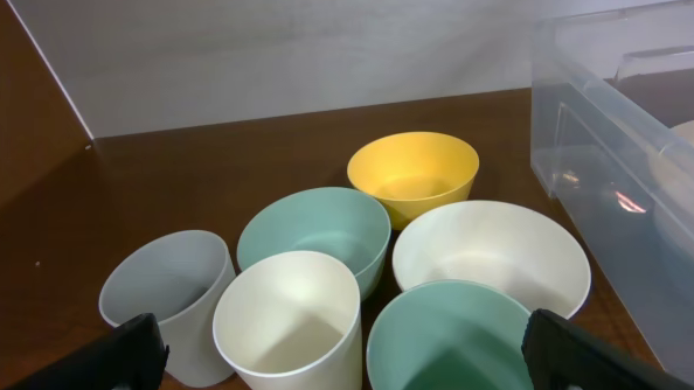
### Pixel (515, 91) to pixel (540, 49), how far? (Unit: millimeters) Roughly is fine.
~278 mm

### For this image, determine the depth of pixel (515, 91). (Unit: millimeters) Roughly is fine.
555 mm.

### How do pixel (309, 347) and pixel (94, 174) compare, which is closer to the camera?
I'd say pixel (309, 347).

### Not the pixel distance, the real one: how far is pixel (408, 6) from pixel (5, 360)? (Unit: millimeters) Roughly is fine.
That's roughly 568 mm.

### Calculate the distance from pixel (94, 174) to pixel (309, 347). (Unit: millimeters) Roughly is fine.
Somewhere around 488 mm.

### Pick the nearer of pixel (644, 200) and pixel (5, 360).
The closer one is pixel (644, 200).

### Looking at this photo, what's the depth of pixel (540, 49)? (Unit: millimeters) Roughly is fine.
The camera is 297 mm from pixel (540, 49).

